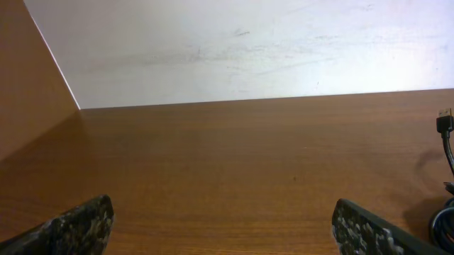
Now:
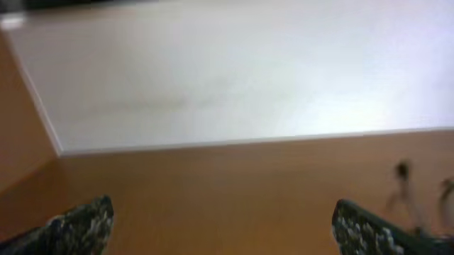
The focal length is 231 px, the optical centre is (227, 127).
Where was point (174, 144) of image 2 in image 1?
[186, 101]
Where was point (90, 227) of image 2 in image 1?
on the gripper
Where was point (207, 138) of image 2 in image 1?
[219, 95]
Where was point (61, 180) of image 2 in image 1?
[77, 133]
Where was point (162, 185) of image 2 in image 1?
[174, 139]
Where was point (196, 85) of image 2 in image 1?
[208, 37]
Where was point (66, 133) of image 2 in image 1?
[79, 89]
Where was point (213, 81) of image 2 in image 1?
[226, 33]
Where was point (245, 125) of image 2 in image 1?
[259, 82]
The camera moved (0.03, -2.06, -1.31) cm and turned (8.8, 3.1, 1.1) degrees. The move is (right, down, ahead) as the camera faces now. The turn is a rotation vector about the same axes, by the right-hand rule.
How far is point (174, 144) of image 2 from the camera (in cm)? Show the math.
Match in image 1: (186, 101)
Lens distortion: small
Corrected for the turn = (186, 101) rotated by (-8.8, -3.1, -1.1) degrees = (173, 137)
Shift in y = 137 - 144 = -7 px, too small to triangulate
Estimated depth: about 65.7 cm
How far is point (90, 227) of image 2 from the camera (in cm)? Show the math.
Match in image 1: it moves with the camera, so can't triangulate
Estimated depth: about 7.8 cm
